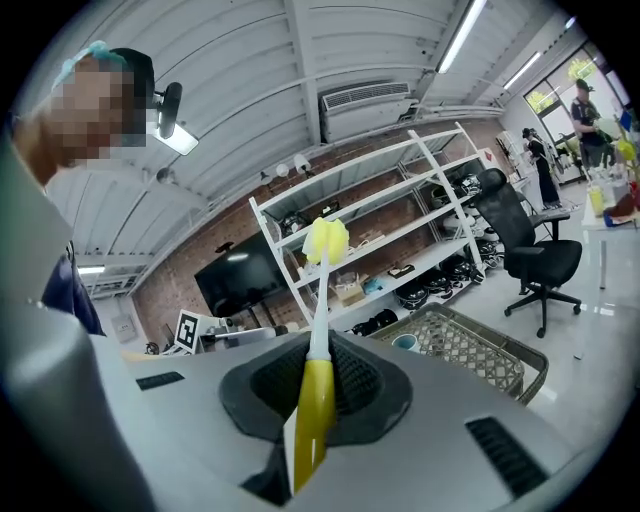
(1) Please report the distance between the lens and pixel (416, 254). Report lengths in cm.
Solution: around 183.6 cm
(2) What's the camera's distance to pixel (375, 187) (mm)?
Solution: around 1930 mm
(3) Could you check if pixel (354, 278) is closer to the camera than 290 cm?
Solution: yes
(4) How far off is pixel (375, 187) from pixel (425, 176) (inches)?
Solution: around 29.0 in
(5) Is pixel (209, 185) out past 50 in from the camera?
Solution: yes
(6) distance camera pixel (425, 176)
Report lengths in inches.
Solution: around 50.6 in
